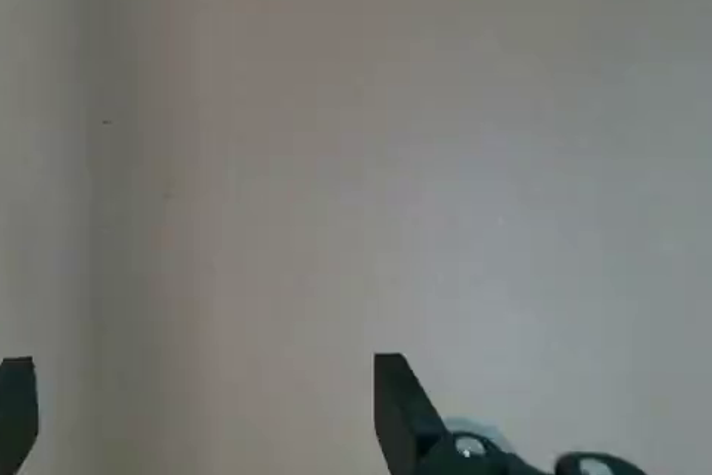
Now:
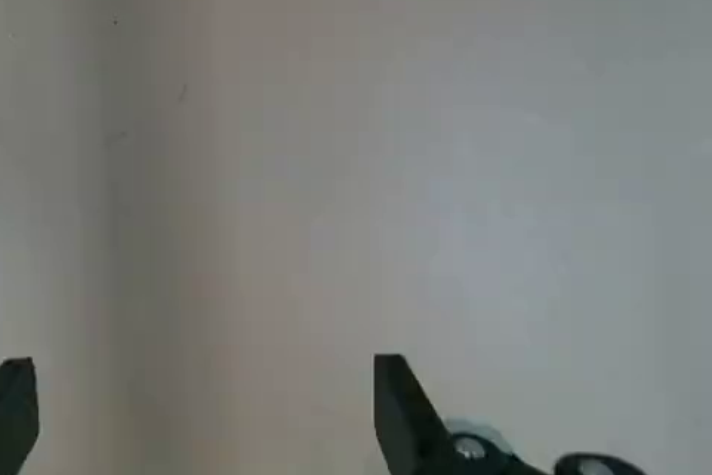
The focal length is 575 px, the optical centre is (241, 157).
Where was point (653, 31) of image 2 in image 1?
[608, 142]
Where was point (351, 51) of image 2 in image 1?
[325, 154]
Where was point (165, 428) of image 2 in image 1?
out of view
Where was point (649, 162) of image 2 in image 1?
[613, 265]
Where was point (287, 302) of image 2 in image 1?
[262, 400]
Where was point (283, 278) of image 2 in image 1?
[258, 376]
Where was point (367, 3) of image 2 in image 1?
[340, 110]
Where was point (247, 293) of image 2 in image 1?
[222, 390]
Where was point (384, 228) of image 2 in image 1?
[358, 326]
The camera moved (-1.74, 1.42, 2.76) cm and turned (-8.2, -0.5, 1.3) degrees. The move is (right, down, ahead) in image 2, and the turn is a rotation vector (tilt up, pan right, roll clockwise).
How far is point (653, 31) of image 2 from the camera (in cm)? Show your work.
Match in image 1: (608, 142)
Lens distortion: small
Without the rotation = (608, 142) rotated by (8.2, 0.5, -1.3) degrees = (619, 50)
Parallax in x = 619 − 653 = -34 px
Pixels from centre = 619 − 241 = 378 px
Depth = (focal length × move right − pixels from centre × move ahead) ÷ parallax = (575 × (-1.74) − 378 × 2.76) ÷ (-34) = (-1000.5 − 1043.28) ÷ (-34) = -2043.78 ÷ (-34) = 60.1 cm
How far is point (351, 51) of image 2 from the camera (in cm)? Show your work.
Match in image 1: (325, 154)
Lens distortion: small
Without the rotation = (325, 154) rotated by (8.2, 0.5, -1.3) degrees = (330, 69)
Parallax in x = 330 − 351 = -21 px
Pixels from centre = 330 − 241 = 89 px
Depth = (focal length × move right − pixels from centre × move ahead) ÷ parallax = (575 × (-1.74) − 89 × 2.76) ÷ (-21) = (-1000.5 − 245.64) ÷ (-21) = -1246.14 ÷ (-21) = 59.3 cm
